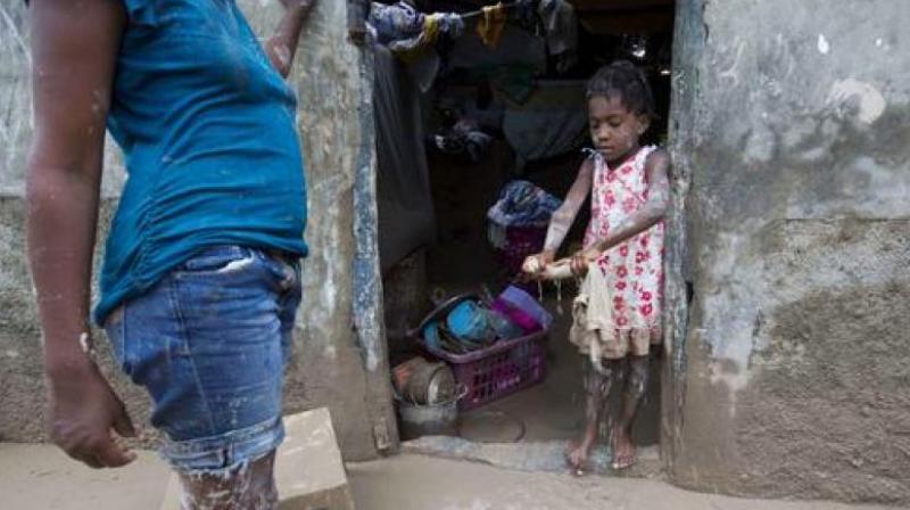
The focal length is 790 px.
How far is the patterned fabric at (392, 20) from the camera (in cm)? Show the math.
Edges: (367, 21), (423, 21)
True size ≈ 26.5 cm
Size in pixels = 423 − 367 = 56 px
Depth = focal length × true size / size in pixels = 790 × 26.5 / 56 = 373.8 cm
